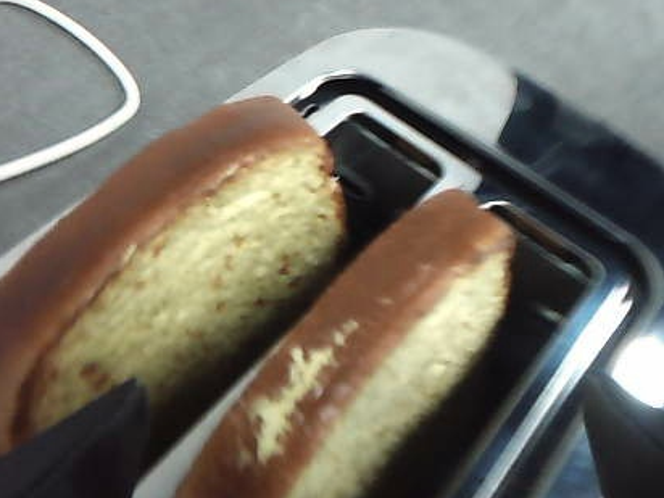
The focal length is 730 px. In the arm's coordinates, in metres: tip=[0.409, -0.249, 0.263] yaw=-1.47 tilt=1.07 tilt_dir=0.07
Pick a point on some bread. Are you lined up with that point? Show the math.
Bread: pixel (400, 324)
Going straight down, the gripper lands at: (368, 451)
Error right in the image ~ 0.005 m
Error up in the image ~ 0.019 m
Image right, in the arm's axes = (cos(yaw), sin(yaw)) = (cos(-1.47), sin(-1.47)) = (0.101, -0.995)
Image up, in the arm's axes = (-sin(yaw), cos(yaw)) = (0.995, 0.101)
Move = error right * image right + error up * image up = 0.005 * (0.101, -0.995) + 0.019 * (0.995, 0.101) = (0.019, -0.003) m
Target = tip + move = (0.409, -0.249) + (0.019, -0.003) = (0.428, -0.252) m
Length of the move = sqrt(0.019**2 + (-0.003)**2) = 0.019 m
Lined up (within 0.02 m)? 0.019 < 0.02, so yes
